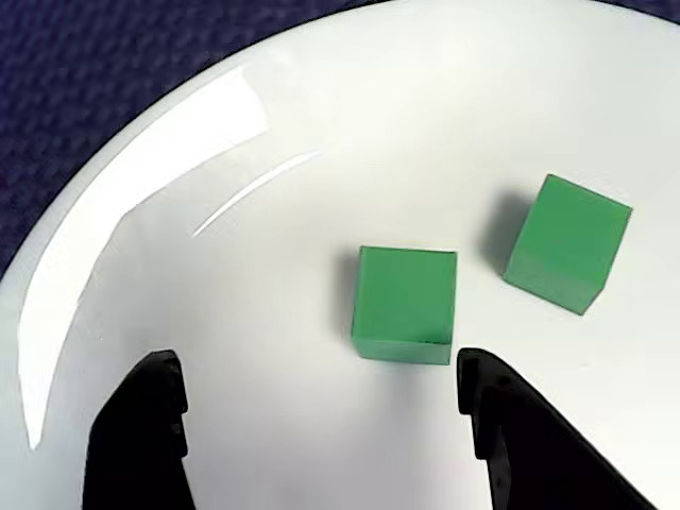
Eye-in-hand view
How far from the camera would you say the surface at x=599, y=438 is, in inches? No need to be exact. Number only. 5
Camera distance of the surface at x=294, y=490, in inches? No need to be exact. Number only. 5
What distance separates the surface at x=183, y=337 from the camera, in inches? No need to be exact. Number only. 6
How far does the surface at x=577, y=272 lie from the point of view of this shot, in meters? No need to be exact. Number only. 0.13
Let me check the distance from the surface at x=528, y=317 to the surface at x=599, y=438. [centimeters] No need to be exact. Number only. 4
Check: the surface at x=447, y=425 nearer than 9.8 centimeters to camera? No
